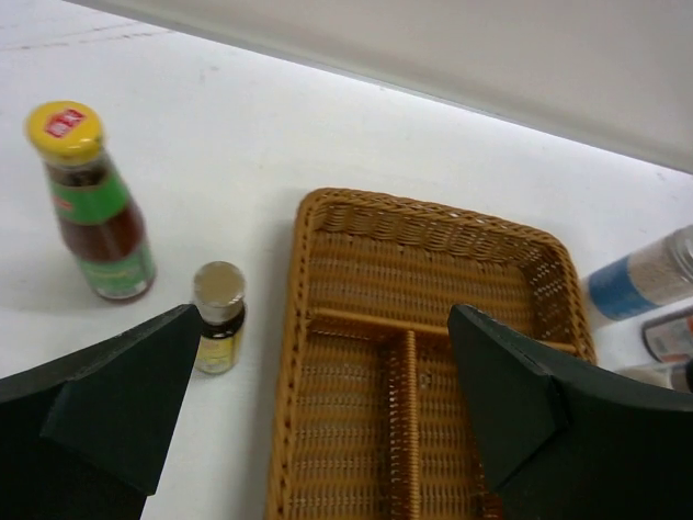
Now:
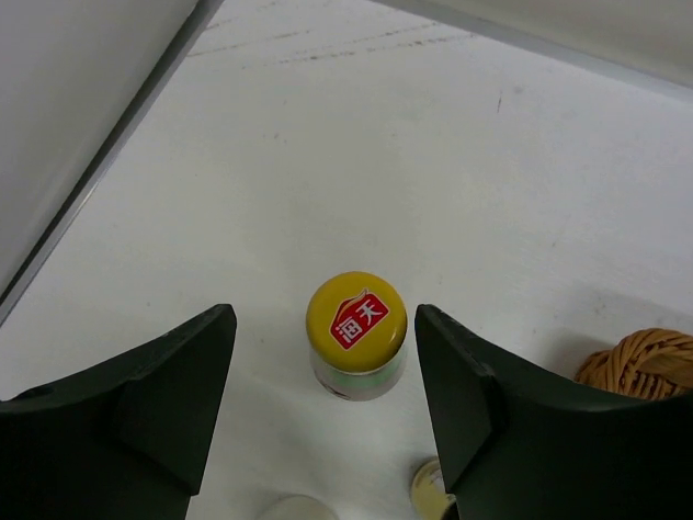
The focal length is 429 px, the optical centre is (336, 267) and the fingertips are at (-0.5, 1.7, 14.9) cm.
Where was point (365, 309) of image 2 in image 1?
[69, 117]
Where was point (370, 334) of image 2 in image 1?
[76, 130]
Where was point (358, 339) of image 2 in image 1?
[66, 133]
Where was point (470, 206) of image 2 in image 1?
[194, 148]
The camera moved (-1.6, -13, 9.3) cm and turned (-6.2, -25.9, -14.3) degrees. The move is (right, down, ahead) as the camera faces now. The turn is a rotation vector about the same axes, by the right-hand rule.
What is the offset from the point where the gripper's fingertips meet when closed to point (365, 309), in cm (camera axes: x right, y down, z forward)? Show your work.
In image 1: (69, 117)
Lens distortion: small
Without the rotation = (69, 117) rotated by (6.2, 25.9, 14.3) degrees = (327, 53)
Disparity in y = 53 - 309 = -256 px
Pixels from centre = 53 - 267 = -214 px
Depth = (focal length * move down - pixels from centre * move ahead) / disparity = (429 * (-13) - (-214) * 9.3) / (-256) = (-5577 - (-1990.2)) / (-256) = -3586.8 / (-256) = 14.0 cm
Right of the camera = (x - centre x) * depth / focal length = (365 - 336) * 14.0 / 429 = 0.9 cm
Down from the camera = (y - centre y) * depth / focal length = (309 - 267) * 14.0 / 429 = 1.4 cm
Offset = (right, down, depth) - fingertips = (0.9, 1.4, 14.0) - (-0.5, 1.7, 14.9) = (1.4, -0.3, -0.9) cm
Between the fingers? yes
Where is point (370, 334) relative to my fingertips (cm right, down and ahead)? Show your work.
In image 1: (76, 130)
Lens distortion: small
Without the rotation = (76, 130) rotated by (6.2, 25.9, 14.3) degrees = (330, 66)
Disparity in y = 66 - 334 = -268 px
Pixels from centre = 66 - 267 = -201 px
Depth = (focal length * move down - pixels from centre * move ahead) / disparity = (429 * (-13) - (-201) * 9.3) / (-268) = (-5577 - (-1869.3)) / (-268) = -3707.7 / (-268) = 13.8 cm
Right of the camera = (x - centre x) * depth / focal length = (370 - 336) * 13.8 / 429 = 1.1 cm
Down from the camera = (y - centre y) * depth / focal length = (334 - 267) * 13.8 / 429 = 2.2 cm
Offset = (right, down, depth) - fingertips = (1.1, 2.2, 13.8) - (-0.5, 1.7, 14.9) = (1.6, 0.5, -1.1) cm
Between the fingers? yes
